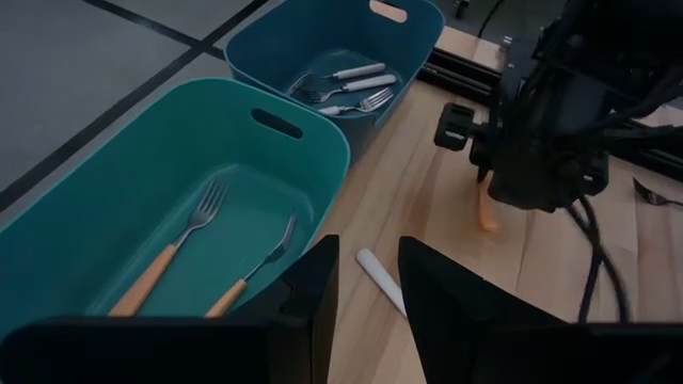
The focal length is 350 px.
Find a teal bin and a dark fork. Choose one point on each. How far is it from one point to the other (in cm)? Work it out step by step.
Teal bin: pixel (219, 131), depth ≈ 37.8 cm
Dark fork: pixel (655, 198), depth ≈ 48.0 cm
Gap in the image plane ≈ 57.9 cm
Depth gap = 48.0 - 37.8 = 10.2 cm
Total distance = sqrt(gap in the image plane^2 + depth gap^2) = sqrt(57.9^2 + 10.2^2) = 58.8 cm
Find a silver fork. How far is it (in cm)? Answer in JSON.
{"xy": [129, 304], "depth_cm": 31.5}
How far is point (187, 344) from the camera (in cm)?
3.4
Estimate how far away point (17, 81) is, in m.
1.57
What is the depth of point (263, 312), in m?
0.06
